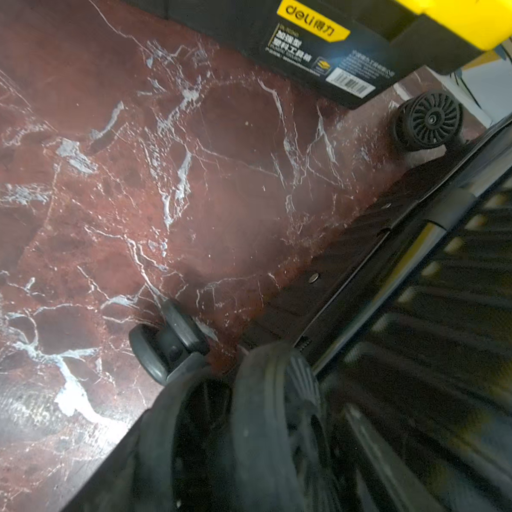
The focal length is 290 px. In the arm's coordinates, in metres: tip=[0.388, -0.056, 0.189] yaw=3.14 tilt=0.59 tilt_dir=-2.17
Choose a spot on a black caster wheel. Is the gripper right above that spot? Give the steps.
Black caster wheel: pixel (426, 125)
Where the gripper would land: (185, 323)
Offset right in the image ≈ 0.249 m
Offset up in the image ≈ 0.179 m
Image right, in the arm's axes = (cos(yaw), sin(yaw)) = (cos(3.14), sin(3.14)) = (-1.000, 0.002)
Image up, in the arm's axes = (-sin(yaw), cos(yaw)) = (-0.002, -1.000)
Move = offset right × image right + offset up × image up = 0.249 × (-1.000, 0.002) + 0.179 × (-0.002, -1.000) = (-0.249, -0.179) m
Goal = tip + move = (0.388, -0.056) + (-0.249, -0.179) = (0.139, -0.235) m
Distance to move = √((-0.249)² + (-0.179)²) = 0.307 m
Lined up (within 0.02 m)? 0.307 ≥ 0.02, so no
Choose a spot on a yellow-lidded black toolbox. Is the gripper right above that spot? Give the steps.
Yellow-lidded black toolbox: pixel (347, 47)
Where the gripper would land: (185, 323)
Offset right in the image ≈ 0.118 m
Offset up in the image ≈ 0.203 m
Image right, in the arm's axes = (cos(yaw), sin(yaw)) = (cos(3.14), sin(3.14)) = (-1.000, 0.002)
Image up, in the arm's axes = (-sin(yaw), cos(yaw)) = (-0.002, -1.000)
Move = offset right × image right + offset up × image up = 0.118 × (-1.000, 0.002) + 0.203 × (-0.002, -1.000) = (-0.118, -0.203) m
Goal = tip + move = (0.388, -0.056) + (-0.118, -0.203) = (0.270, -0.259) m
Distance to move = √((-0.118)² + (-0.203)²) = 0.235 m
Lined up (within 0.02 m)? 0.235 ≥ 0.02, so no
